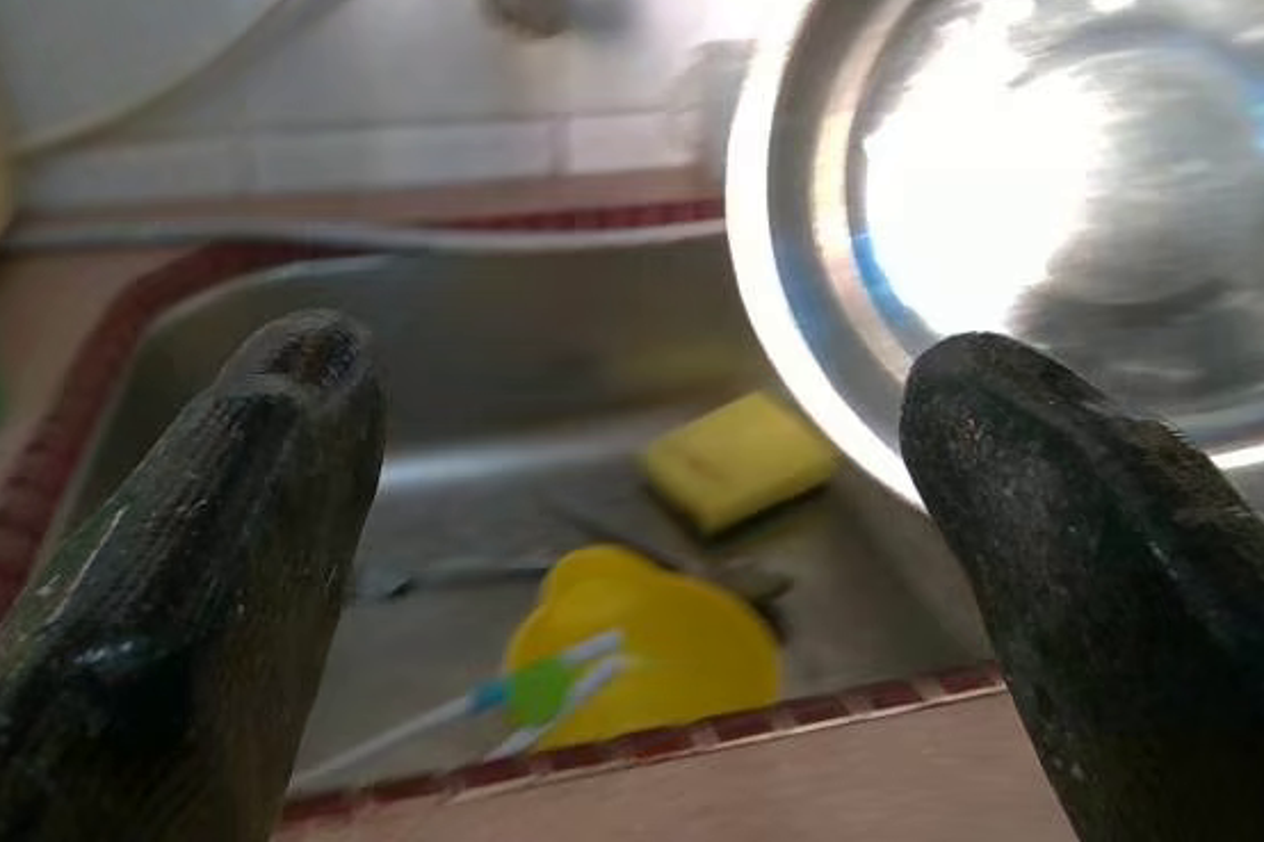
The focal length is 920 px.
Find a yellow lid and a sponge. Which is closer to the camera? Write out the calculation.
Yellow lid: pixel (644, 649), depth ≈ 36.6 cm
Sponge: pixel (735, 462), depth ≈ 53.1 cm
Compare the depths: 36.6 < 53.1
Closer to the camera: yellow lid
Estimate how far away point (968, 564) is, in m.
0.090
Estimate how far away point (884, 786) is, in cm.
20.7
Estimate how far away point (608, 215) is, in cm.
52.7
